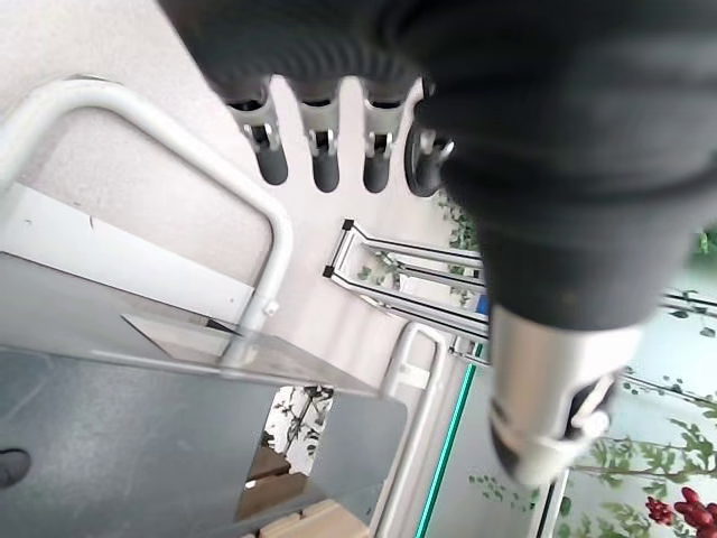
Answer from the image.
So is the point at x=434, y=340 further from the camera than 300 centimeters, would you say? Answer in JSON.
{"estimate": false}
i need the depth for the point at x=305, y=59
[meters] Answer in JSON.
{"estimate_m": 0.076}
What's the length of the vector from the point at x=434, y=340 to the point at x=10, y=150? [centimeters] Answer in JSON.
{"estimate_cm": 139.3}
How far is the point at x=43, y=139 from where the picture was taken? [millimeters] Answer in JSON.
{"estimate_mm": 480}
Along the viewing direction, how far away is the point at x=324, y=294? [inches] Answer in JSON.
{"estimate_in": 42.2}
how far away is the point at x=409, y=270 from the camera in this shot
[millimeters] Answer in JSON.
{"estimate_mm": 1299}
